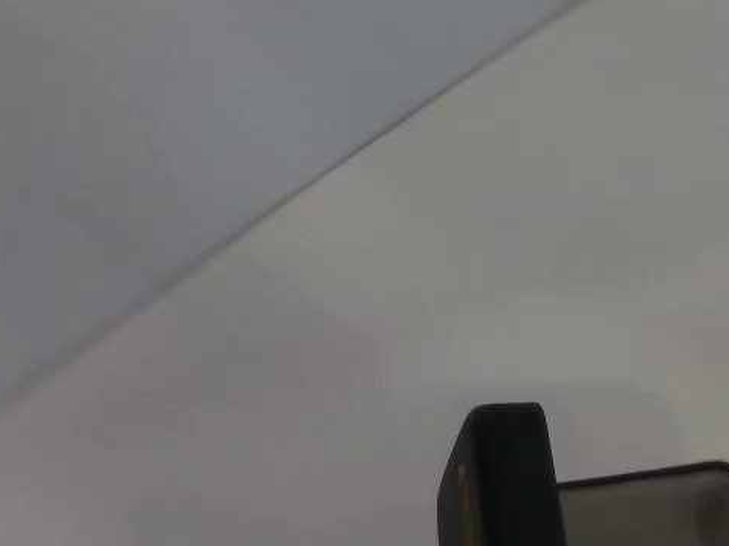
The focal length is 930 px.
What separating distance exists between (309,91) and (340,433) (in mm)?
153

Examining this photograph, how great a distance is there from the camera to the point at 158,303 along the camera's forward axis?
0.423 metres

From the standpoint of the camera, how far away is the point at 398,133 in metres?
0.489

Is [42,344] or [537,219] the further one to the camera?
[537,219]

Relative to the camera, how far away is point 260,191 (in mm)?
431

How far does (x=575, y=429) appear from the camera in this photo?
37.0 centimetres

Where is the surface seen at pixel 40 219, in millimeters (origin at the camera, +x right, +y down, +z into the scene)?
(-118, -20, 334)

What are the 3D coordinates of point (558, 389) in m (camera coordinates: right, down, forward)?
(0.078, 0.047, 0.382)

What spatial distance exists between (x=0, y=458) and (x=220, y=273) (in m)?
0.124

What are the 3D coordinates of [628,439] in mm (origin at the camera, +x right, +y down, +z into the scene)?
(100, 63, 366)

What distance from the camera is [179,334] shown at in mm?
411

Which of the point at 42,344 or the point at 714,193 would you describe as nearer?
the point at 42,344

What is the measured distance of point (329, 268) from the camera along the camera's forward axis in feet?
1.415

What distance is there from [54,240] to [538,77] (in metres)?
0.287

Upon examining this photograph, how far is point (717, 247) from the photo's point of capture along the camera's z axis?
1.401 ft

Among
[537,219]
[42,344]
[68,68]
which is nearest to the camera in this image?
[68,68]

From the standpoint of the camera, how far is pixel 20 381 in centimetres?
39.5

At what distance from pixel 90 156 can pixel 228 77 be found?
68 mm

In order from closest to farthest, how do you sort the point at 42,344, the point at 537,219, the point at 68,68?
1. the point at 68,68
2. the point at 42,344
3. the point at 537,219

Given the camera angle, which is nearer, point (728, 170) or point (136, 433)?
point (136, 433)

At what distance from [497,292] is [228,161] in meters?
0.132

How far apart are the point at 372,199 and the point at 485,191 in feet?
0.181

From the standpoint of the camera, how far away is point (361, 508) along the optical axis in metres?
0.353
